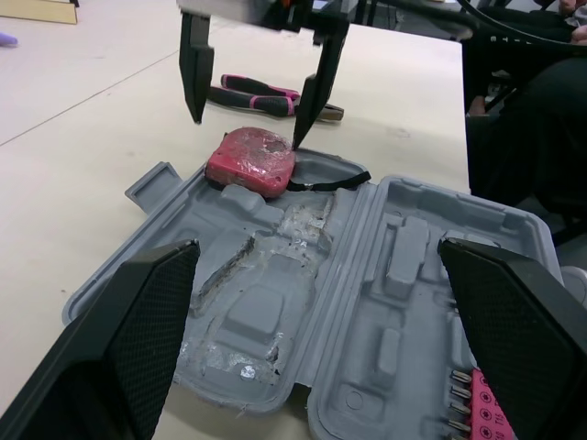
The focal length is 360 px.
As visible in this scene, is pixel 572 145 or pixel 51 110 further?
pixel 572 145

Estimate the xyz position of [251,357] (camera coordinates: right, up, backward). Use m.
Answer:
(-0.018, -0.070, -0.183)

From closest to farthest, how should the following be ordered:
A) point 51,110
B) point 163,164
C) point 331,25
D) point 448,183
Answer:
point 331,25 < point 163,164 < point 448,183 < point 51,110

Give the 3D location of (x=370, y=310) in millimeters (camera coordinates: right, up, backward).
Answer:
(46, -51, -201)

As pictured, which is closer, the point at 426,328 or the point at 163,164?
the point at 426,328

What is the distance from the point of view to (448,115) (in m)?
0.428

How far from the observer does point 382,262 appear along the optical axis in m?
0.226

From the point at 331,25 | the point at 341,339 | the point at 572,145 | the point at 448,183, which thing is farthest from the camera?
the point at 572,145

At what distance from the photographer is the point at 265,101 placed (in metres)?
0.393

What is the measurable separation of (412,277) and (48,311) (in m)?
0.211

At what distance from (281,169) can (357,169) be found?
6.3 cm

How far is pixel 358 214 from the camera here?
25.4 cm

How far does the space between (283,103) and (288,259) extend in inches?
8.57

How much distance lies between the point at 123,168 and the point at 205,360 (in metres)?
0.199

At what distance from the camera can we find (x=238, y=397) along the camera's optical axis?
166mm

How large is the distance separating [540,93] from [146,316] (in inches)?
38.41

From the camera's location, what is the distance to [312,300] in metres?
0.210

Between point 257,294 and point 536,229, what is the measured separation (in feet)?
0.657

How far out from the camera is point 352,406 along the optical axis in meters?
0.163

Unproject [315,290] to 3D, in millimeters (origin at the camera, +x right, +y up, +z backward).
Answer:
(16, -41, -210)

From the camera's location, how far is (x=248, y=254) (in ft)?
0.772

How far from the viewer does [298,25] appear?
20.9 centimetres
